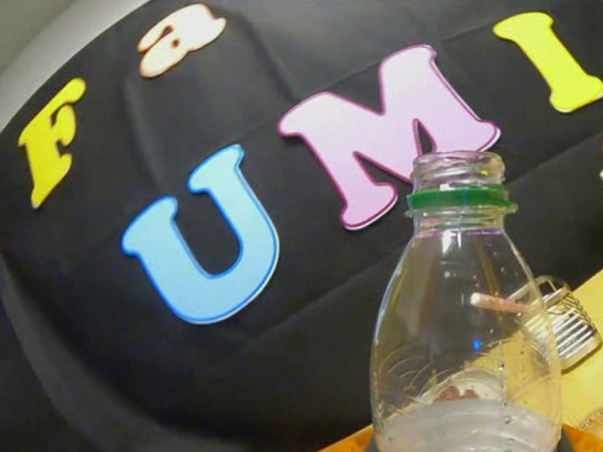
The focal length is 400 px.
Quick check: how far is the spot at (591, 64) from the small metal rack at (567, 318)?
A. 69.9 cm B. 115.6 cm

A.

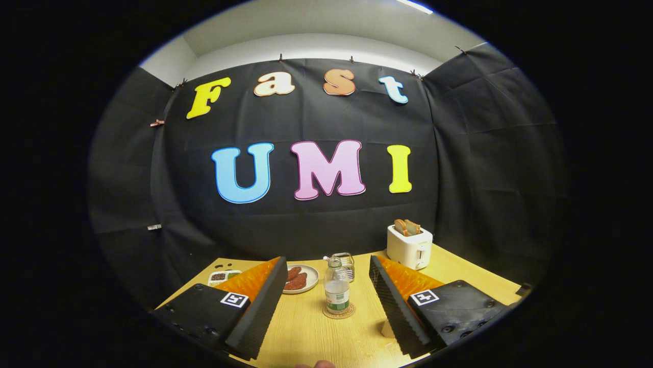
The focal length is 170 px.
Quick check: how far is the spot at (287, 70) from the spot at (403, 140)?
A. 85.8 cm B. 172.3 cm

A.

